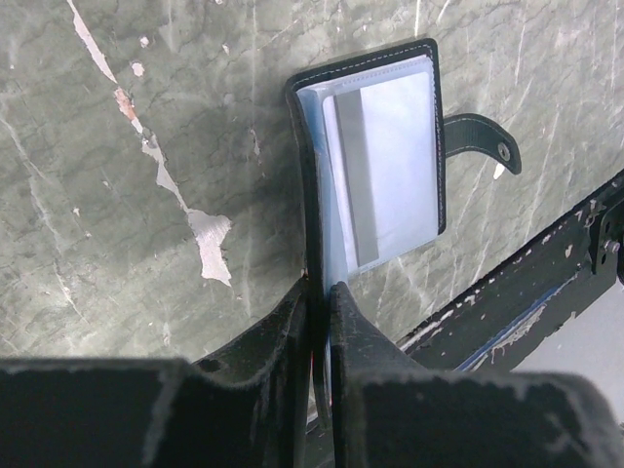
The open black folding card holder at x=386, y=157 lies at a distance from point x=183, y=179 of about 0.091 metres.
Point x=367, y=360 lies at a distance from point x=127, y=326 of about 0.127 metres.
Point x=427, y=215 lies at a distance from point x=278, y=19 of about 0.121 metres.
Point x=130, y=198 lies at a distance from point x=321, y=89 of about 0.084 metres.
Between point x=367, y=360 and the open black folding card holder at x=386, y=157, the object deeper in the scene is the open black folding card holder at x=386, y=157.
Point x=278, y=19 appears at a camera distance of 0.157 metres.
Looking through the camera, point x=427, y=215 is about 0.222 metres away.
